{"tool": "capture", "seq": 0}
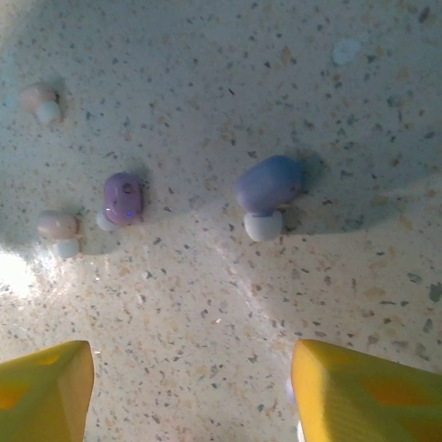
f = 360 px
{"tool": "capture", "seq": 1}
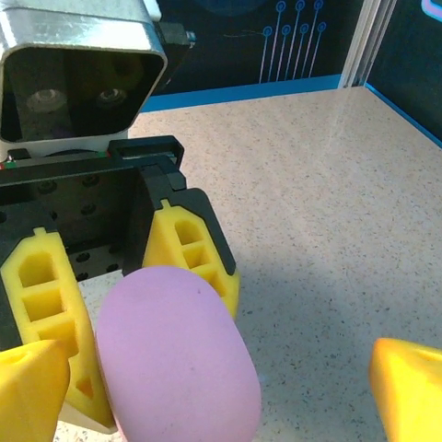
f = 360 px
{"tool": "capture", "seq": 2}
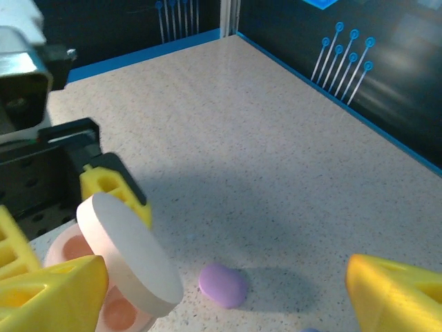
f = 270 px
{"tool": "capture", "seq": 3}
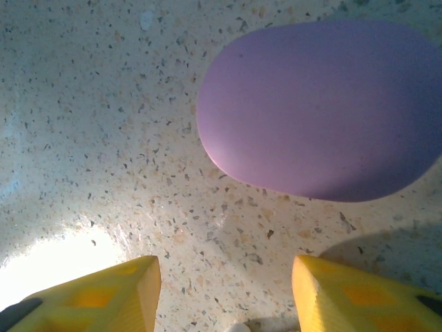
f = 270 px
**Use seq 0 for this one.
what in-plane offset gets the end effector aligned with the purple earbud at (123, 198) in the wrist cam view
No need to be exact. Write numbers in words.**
Three centimetres left; two centimetres up

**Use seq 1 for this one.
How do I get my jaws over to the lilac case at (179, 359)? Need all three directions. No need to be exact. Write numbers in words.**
One centimetre left; zero centimetres down; zero centimetres forward

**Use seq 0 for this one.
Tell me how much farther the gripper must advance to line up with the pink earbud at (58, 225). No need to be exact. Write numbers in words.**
Nine centimetres

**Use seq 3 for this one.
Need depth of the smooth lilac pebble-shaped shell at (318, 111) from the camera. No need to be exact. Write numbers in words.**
Six centimetres

